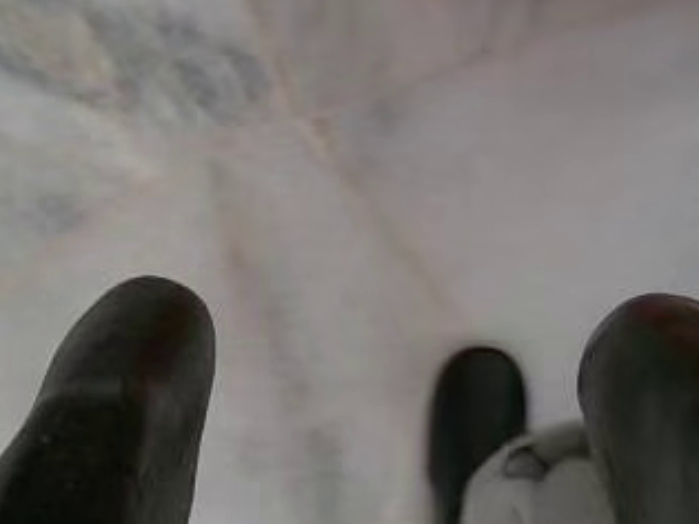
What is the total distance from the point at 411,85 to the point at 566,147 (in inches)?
4.70

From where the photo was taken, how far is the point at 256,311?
0.633 metres

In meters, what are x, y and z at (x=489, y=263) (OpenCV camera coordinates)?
(0.098, 0.001, 0.640)

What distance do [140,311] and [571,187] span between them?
581 millimetres

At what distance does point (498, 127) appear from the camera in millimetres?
644

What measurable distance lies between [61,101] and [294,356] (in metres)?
0.243

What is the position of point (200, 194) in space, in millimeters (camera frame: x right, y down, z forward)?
(-105, -47, 630)

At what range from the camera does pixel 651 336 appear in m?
0.093

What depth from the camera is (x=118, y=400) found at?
0.074 meters

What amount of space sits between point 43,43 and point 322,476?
1.192ft

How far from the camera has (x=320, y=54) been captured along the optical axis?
63.9 centimetres

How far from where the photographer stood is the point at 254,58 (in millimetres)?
637

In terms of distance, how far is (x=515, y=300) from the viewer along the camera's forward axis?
0.640m

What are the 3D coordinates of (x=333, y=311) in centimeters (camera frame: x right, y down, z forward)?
(-1.2, 3.5, 63.5)

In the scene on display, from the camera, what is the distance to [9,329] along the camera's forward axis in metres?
0.623

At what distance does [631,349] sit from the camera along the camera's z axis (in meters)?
0.095

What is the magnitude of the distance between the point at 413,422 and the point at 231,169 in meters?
0.220

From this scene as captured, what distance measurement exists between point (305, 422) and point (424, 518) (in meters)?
0.109
